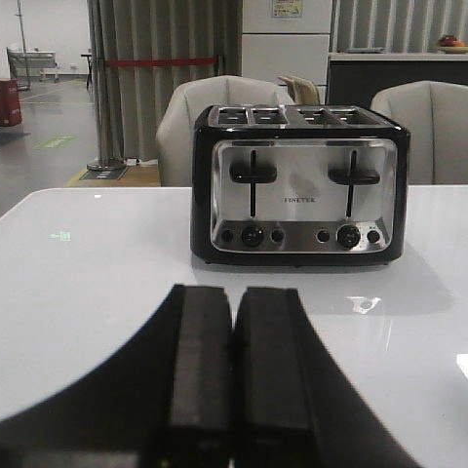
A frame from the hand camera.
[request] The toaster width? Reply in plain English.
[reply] roughly 25.2 centimeters
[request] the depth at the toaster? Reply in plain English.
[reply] Its depth is about 56.1 centimeters.
